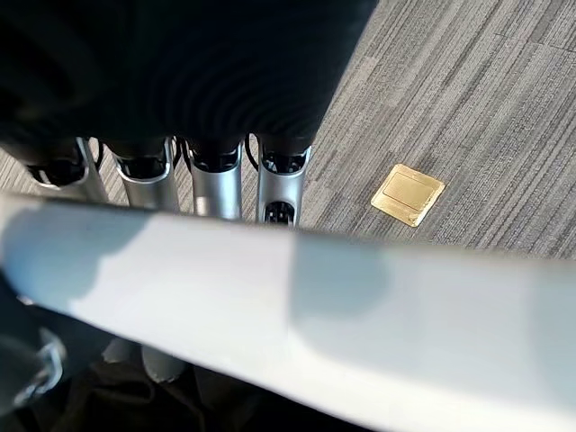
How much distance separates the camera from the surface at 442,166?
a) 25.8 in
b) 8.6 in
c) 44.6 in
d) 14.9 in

a

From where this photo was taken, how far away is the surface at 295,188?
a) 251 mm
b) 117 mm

b

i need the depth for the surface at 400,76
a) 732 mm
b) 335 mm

a

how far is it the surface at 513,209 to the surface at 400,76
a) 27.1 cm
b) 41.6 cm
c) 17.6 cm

b

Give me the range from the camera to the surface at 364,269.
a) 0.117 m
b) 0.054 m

b

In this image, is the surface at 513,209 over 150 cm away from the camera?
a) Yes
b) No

b

